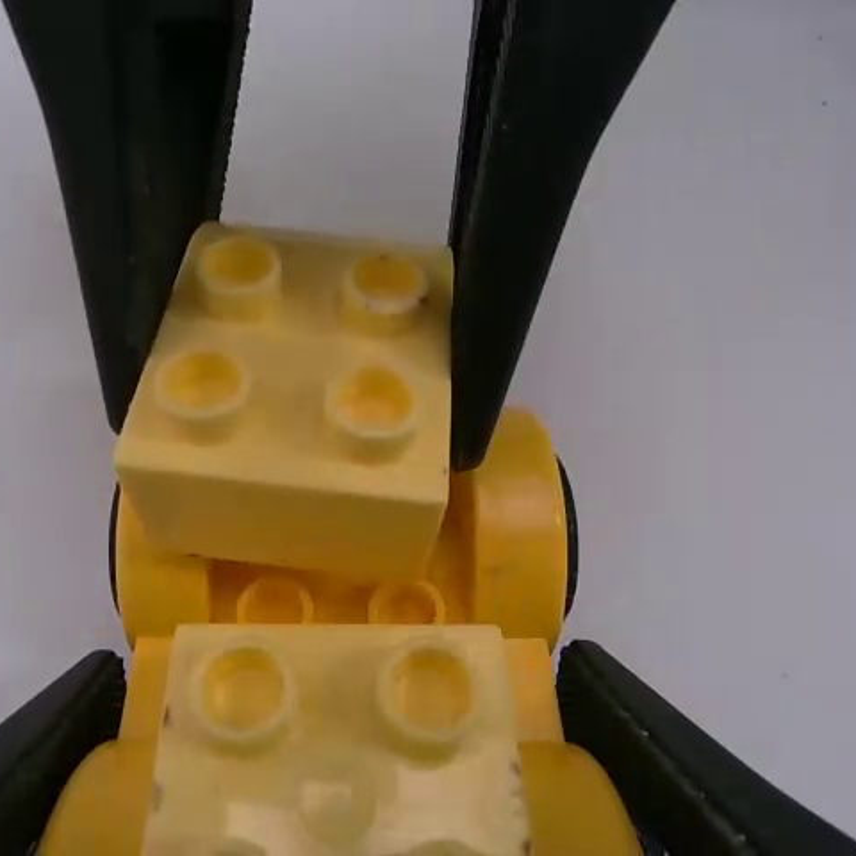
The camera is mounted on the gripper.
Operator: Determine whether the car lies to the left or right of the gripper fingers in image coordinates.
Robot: Right
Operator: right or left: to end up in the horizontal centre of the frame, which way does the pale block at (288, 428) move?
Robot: Right
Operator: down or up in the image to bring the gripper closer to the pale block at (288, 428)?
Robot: Up
